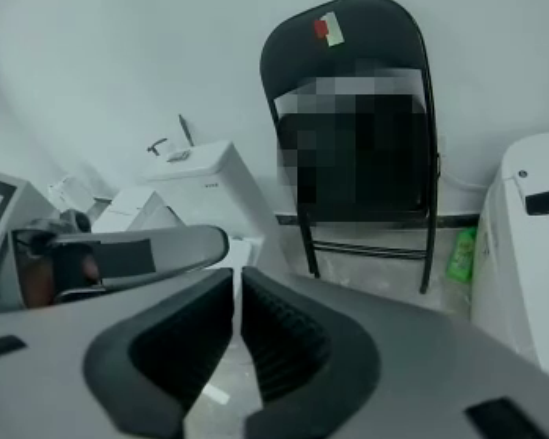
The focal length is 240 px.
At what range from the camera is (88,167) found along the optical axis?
1935mm

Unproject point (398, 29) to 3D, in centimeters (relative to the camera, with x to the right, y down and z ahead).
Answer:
(30.5, -40.4, 40.4)

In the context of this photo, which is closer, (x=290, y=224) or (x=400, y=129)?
(x=400, y=129)

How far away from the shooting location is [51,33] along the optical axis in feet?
2.312

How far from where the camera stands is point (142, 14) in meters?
0.566

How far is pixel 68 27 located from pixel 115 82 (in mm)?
424

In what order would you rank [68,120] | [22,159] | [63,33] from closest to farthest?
[63,33], [68,120], [22,159]

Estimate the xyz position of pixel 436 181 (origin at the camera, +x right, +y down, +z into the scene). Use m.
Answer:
(0.448, -0.081, 0.603)

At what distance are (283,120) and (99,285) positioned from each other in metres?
0.667

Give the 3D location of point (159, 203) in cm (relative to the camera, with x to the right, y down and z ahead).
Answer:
(-62.0, -6.5, 120.2)

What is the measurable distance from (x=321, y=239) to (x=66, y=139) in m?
2.381

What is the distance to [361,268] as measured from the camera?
107.1 cm

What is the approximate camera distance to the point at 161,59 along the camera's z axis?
0.715m

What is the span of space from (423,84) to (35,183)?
437.1 cm

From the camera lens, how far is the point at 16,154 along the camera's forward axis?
84.58 inches

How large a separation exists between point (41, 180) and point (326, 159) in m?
4.056

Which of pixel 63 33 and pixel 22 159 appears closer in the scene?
pixel 63 33

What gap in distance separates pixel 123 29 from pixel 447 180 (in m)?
1.408

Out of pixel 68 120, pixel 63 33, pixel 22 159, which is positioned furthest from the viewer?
pixel 22 159

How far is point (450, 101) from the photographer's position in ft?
1.811

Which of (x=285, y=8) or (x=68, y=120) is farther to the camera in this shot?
(x=68, y=120)

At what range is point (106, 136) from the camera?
1.322 m

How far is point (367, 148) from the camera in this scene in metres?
0.647
